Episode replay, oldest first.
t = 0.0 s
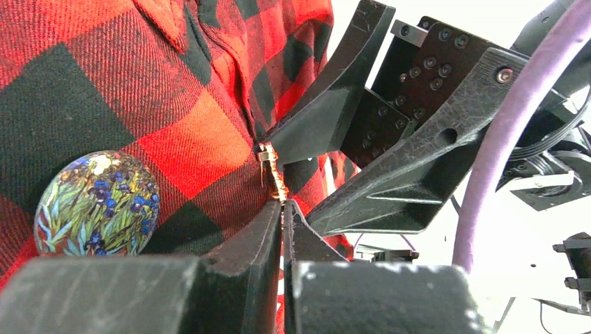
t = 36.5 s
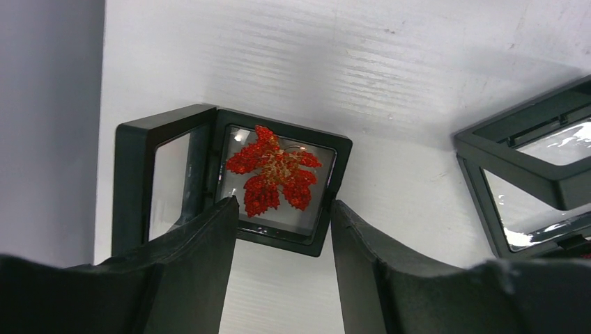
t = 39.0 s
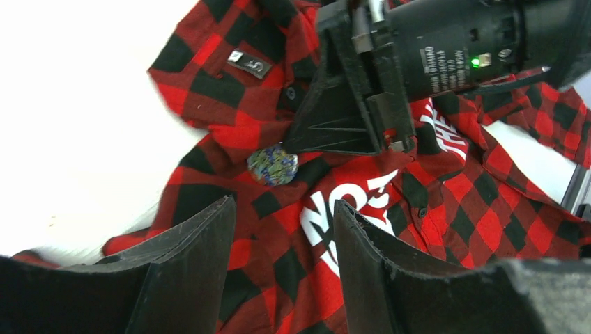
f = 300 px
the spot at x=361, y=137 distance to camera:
8.6 inches
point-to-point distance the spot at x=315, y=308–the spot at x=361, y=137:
5.8 inches
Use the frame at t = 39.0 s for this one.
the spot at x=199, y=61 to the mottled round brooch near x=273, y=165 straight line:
4.3 inches
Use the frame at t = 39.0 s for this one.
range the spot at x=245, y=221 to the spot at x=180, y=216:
1.8 inches
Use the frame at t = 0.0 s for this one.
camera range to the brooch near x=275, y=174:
6.5 inches
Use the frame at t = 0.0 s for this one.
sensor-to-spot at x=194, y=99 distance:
5.0 inches
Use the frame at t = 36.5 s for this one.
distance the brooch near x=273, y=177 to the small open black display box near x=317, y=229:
1.7 inches
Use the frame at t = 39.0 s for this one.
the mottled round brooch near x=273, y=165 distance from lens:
9.9 inches
